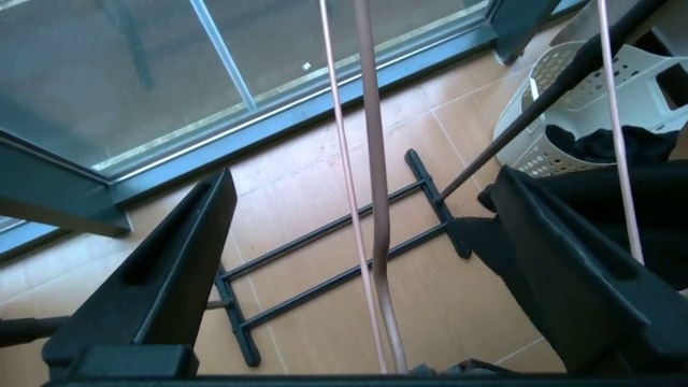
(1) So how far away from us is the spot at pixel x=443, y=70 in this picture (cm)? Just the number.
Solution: 145.7
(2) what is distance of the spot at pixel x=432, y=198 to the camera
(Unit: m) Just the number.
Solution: 1.235
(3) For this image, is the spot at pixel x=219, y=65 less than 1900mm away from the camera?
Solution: yes
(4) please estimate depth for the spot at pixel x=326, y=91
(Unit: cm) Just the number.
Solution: 134.3
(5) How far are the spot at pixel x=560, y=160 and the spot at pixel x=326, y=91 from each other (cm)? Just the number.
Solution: 82.6
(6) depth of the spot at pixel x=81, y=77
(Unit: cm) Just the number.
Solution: 86.4
